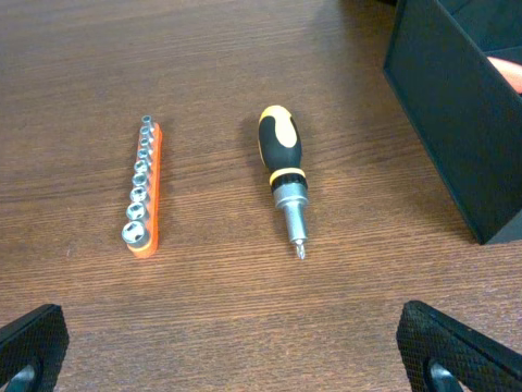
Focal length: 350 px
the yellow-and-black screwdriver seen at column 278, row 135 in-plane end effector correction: 3.2 centimeters to the right / 0.2 centimeters up
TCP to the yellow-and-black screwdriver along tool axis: 17.1 centimeters
